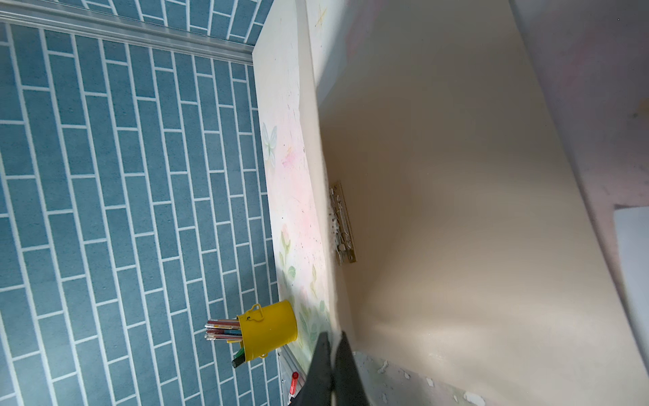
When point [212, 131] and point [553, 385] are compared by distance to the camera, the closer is point [553, 385].
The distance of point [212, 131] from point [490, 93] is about 60.3 centimeters.
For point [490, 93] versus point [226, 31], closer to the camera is point [490, 93].
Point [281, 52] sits 41.1 centimeters from the camera.
